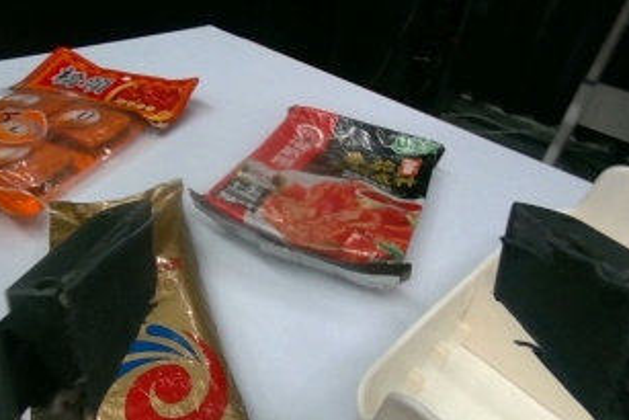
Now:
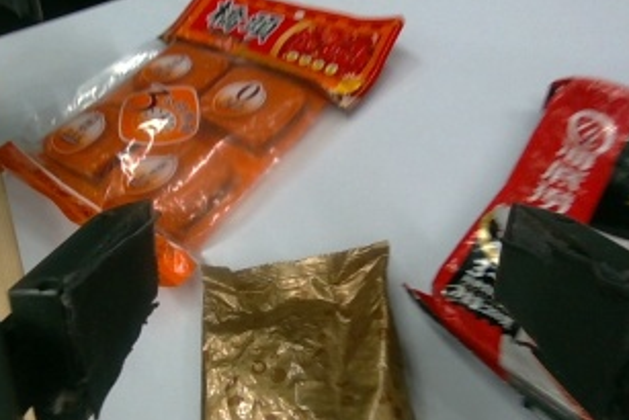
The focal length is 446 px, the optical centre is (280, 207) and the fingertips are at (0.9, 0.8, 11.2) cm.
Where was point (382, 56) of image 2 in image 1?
[185, 99]
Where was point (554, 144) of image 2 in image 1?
[287, 138]
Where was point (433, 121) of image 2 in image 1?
[220, 138]
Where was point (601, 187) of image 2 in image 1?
[311, 157]
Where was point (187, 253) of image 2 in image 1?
[37, 198]
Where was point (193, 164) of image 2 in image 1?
[42, 152]
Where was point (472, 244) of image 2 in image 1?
[233, 175]
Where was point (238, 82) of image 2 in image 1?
[79, 110]
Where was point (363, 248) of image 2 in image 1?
[165, 185]
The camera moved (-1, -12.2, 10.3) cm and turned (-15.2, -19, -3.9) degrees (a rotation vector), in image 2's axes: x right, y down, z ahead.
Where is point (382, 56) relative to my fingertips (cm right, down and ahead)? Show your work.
Match in image 1: (185, 99)
Lens distortion: small
Without the rotation = (185, 99) rotated by (15.2, 19, 3.9) degrees = (346, -39)
Disparity in y = -39 - 56 = -95 px
Pixels from centre = -39 - 207 = -246 px
Depth = (focal length * move down - pixels from centre * move ahead) / disparity = (446 * (-12.2) - (-246) * 10.3) / (-95) = (-5441.2 - (-2533.8)) / (-95) = -2907.4 / (-95) = 30.6 cm
Right of the camera = (x - centre x) * depth / focal length = (382 - 280) * 30.6 / 446 = 7.0 cm
Down from the camera = (y - centre y) * depth / focal length = (56 - 207) * 30.6 / 446 = -10.4 cm
Offset = (right, down, depth) - fingertips = (7.0, -10.4, 30.6) - (0.9, 0.8, 11.2) = (6.1, -11.2, 19.4) cm
Would the fingertips close on that exact spot? no
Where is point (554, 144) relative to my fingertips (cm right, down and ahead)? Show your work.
Match in image 1: (287, 138)
Lens distortion: small
Without the rotation = (287, 138) rotated by (15.2, 19, 3.9) degrees = (460, 4)
Disparity in y = 4 - 144 = -140 px
Pixels from centre = 4 - 207 = -203 px
Depth = (focal length * move down - pixels from centre * move ahead) / disparity = (446 * (-12.2) - (-203) * 10.3) / (-140) = (-5441.2 - (-2090.9)) / (-140) = -3350.3 / (-140) = 23.9 cm
Right of the camera = (x - centre x) * depth / focal length = (554 - 280) * 23.9 / 446 = 14.7 cm
Down from the camera = (y - centre y) * depth / focal length = (144 - 207) * 23.9 / 446 = -3.4 cm
Offset = (right, down, depth) - fingertips = (14.7, -3.4, 23.9) - (0.9, 0.8, 11.2) = (13.8, -4.2, 12.7) cm
Would the fingertips close on that exact spot? no
